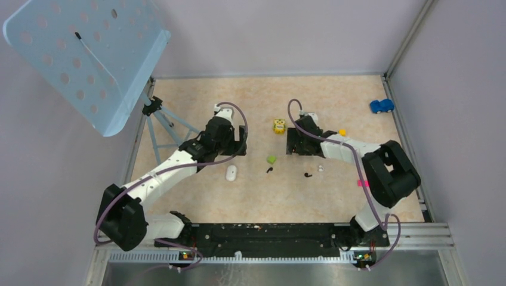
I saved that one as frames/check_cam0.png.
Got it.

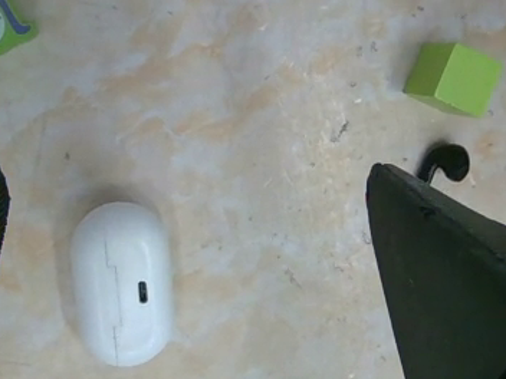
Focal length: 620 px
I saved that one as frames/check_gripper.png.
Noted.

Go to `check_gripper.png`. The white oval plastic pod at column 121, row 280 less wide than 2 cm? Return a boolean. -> false
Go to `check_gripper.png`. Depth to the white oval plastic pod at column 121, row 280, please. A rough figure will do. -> 24 cm
